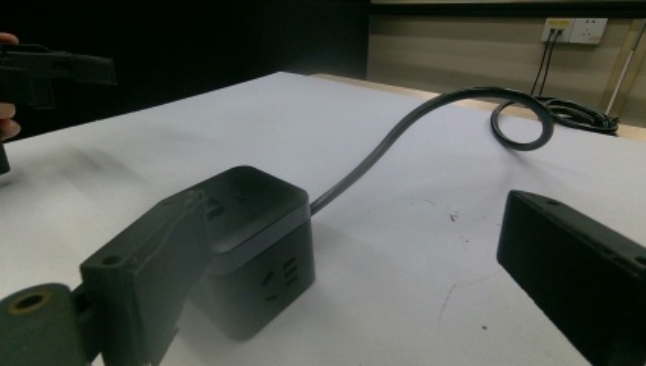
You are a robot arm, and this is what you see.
**Question:** Which lies at a shorter distance from the camera: the cube at [252, 244] or the point at [308, 156]?
**Answer:** cube at [252, 244]

**Question:** Calculate the distance from the cube at [252, 244] to the point at [404, 44]. Measure in centimetres. Just the number.
**Answer:** 147.1

**Question:** depth of the point at [343, 260]
Measure in centimetres. Just the number.
**Answer:** 20.4

**Question:** Farther one, the point at [293, 334] or the point at [128, 147]?
**Answer:** point at [128, 147]

**Question:** How far away does the point at [521, 29] sit from the point where this was shot? Measure in centimetres. Just the number.
**Answer:** 114.5

**Question:** Which is at less depth: the point at [404, 44] or the point at [137, 101]?
**Answer:** point at [137, 101]

